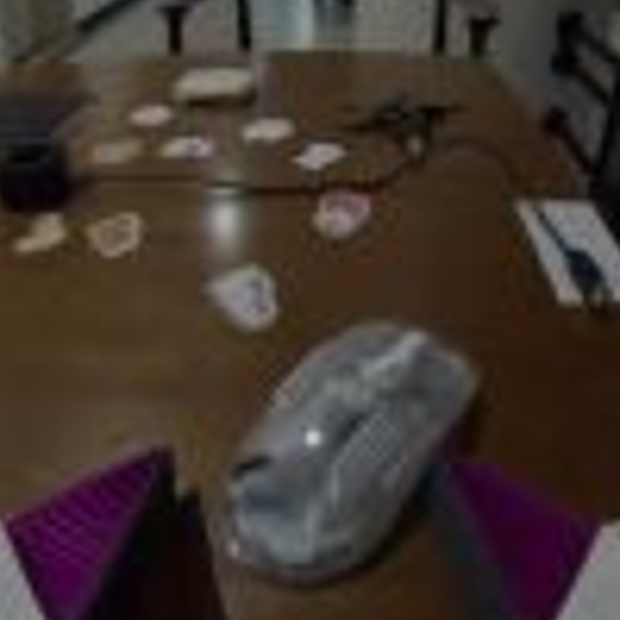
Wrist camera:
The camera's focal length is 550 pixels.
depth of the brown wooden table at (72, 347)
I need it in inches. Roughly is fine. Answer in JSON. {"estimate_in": 10}
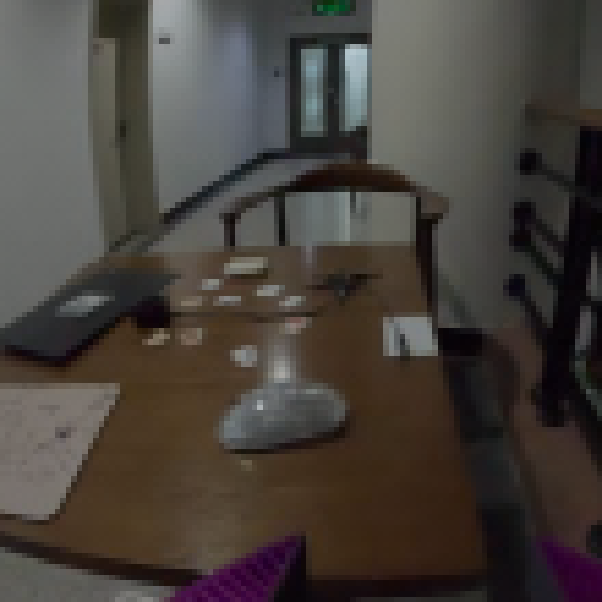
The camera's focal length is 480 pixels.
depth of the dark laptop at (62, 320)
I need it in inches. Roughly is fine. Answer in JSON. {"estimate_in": 29}
